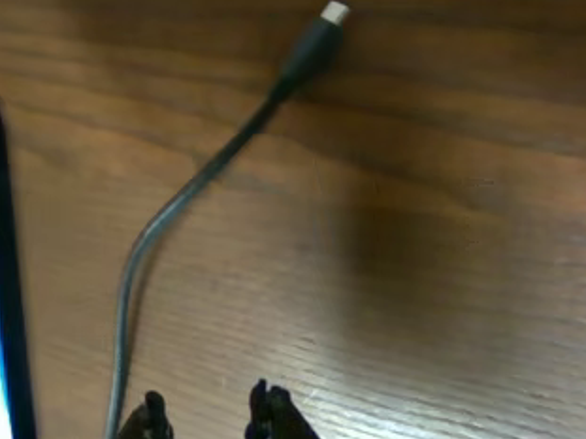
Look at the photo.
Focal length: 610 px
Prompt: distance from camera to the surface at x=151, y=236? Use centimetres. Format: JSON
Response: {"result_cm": 23.8}

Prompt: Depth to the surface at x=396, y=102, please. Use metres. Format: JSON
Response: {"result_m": 0.199}

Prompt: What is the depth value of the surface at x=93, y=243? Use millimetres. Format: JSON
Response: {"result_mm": 251}

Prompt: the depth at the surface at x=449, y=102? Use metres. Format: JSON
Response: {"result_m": 0.193}

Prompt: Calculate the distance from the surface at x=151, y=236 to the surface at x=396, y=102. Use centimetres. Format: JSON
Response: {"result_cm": 10.5}

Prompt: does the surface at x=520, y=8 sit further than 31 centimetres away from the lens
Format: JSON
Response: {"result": false}

